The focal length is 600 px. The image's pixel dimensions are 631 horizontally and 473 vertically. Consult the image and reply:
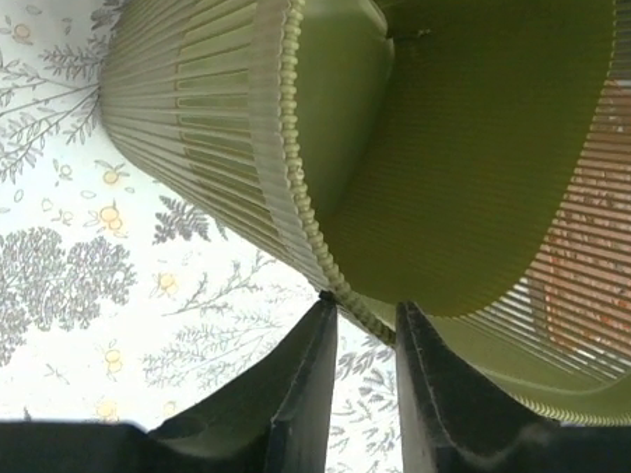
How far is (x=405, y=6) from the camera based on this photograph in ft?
1.394

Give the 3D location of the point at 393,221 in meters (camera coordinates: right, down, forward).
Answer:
(0.052, -0.010, 0.392)

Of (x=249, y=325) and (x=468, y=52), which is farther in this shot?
(x=249, y=325)

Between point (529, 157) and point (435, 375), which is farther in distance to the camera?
point (529, 157)

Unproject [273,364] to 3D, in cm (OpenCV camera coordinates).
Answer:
(-0.7, 2.1, 9.9)

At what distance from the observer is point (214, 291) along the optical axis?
0.449 metres

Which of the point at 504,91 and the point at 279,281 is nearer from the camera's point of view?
the point at 504,91

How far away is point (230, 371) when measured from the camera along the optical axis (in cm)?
46.6

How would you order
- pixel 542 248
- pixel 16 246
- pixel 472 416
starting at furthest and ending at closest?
pixel 16 246 → pixel 542 248 → pixel 472 416

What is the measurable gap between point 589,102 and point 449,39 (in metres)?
0.122

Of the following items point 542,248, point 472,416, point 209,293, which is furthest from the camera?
point 209,293

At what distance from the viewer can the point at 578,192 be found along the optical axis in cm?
31.3

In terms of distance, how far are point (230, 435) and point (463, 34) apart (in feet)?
1.258

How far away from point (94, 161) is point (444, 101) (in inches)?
9.21

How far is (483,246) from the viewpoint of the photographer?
0.332 m

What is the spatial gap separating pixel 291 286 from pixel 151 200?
128 mm

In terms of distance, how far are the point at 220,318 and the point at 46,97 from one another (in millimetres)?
188

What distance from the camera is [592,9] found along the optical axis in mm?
320

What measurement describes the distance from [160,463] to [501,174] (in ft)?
1.132

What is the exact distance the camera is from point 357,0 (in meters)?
0.438

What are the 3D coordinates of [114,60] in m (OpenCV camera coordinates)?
(-0.112, -0.099, 0.349)

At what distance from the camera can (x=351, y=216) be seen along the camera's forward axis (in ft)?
1.391

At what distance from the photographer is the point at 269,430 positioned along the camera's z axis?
0.229 ft
